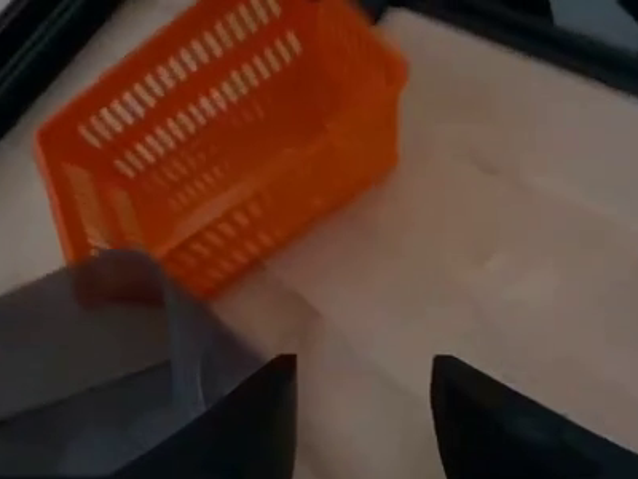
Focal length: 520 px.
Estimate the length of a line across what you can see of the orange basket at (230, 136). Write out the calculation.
Real size ≈ 14.8 cm
Edge pixels: (64, 246), (374, 32)
Size in pixels = sqrt((374 - 64)^2 + (246 - 32)^2) = 377 px
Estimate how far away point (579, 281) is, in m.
0.191
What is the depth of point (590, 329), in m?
0.184
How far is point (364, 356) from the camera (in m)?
0.209
